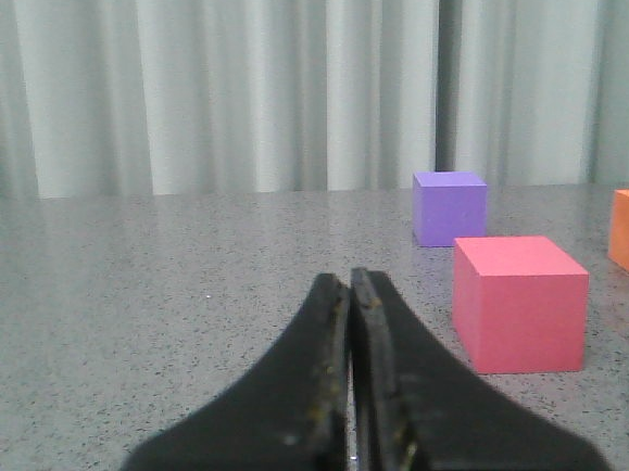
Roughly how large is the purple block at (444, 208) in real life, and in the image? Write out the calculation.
True size ≈ 6.8 cm
Endpoints: (413, 208), (486, 208)
Size in the image = 486 − 413 = 73 px
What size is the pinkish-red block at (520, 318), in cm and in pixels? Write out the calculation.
True size ≈ 8.2 cm
Endpoints: (520, 237), (520, 372)
Size in the image = 372 − 237 = 135 px
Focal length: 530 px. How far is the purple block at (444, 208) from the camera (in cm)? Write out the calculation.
Depth = focal length × true size / size in the image = 530 × 6.8 / 73 = 49.4 cm
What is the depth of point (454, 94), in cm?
72.0
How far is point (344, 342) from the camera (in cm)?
9.4
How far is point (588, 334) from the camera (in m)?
0.346
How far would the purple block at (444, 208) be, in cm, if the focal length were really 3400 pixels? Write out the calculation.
Depth = focal length × true size / size in the image = 3400 × 6.8 / 73 = 316.7 cm
